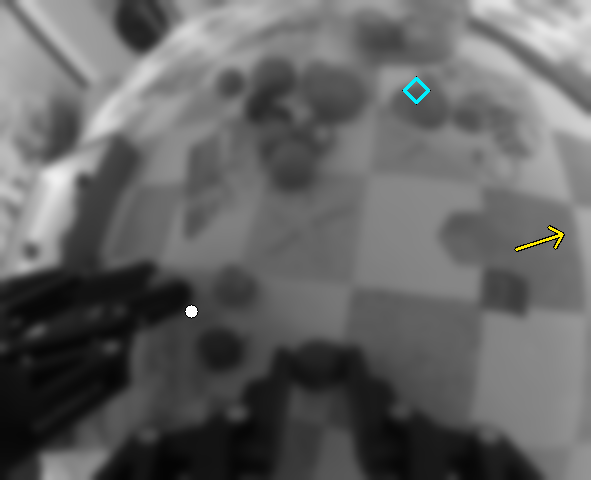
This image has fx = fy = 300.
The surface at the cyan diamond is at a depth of 0.184 m.
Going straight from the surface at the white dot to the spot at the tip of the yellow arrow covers 0.213 m.
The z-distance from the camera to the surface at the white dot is 0.158 m.
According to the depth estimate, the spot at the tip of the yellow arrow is 0.111 m from the camera.
